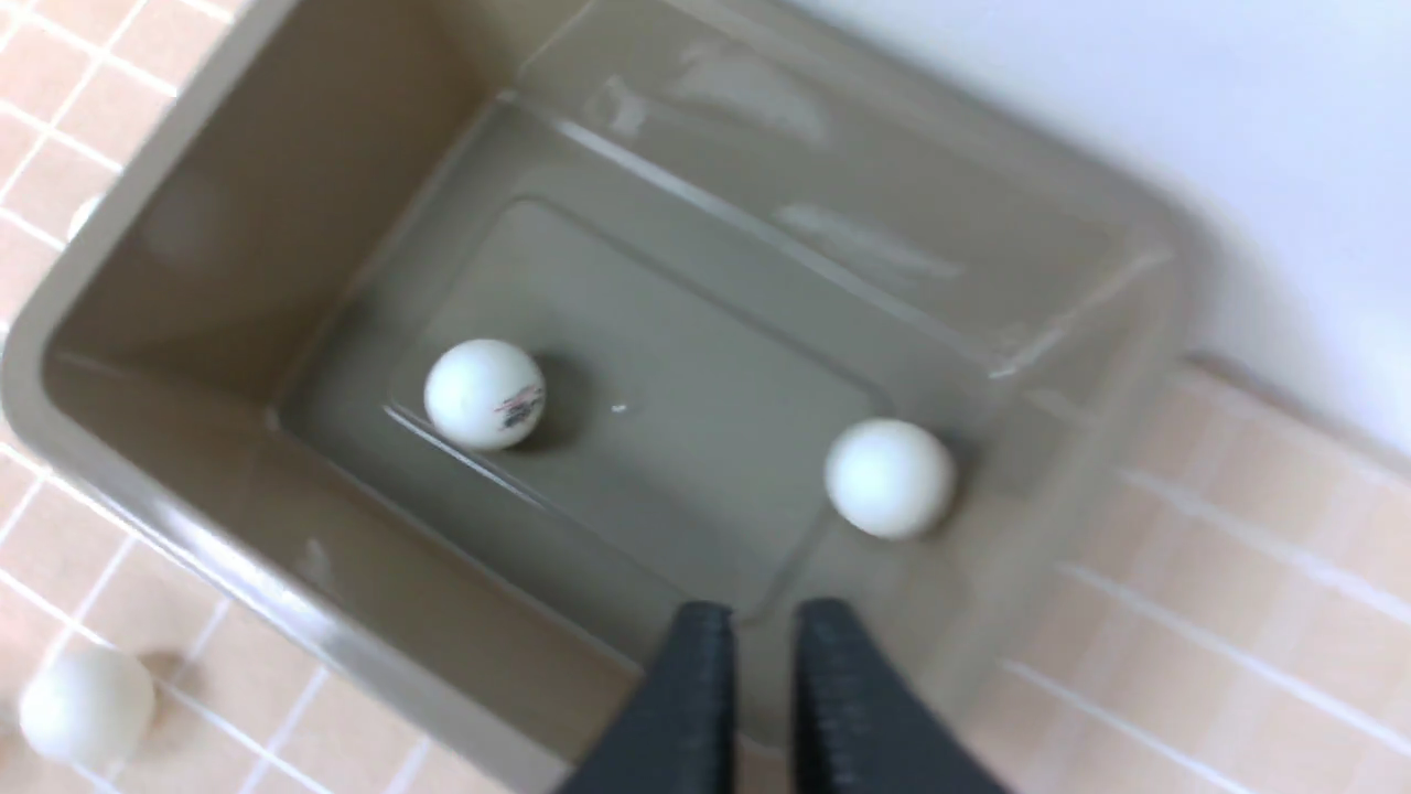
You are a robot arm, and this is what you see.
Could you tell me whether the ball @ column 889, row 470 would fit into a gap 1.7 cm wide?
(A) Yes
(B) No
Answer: B
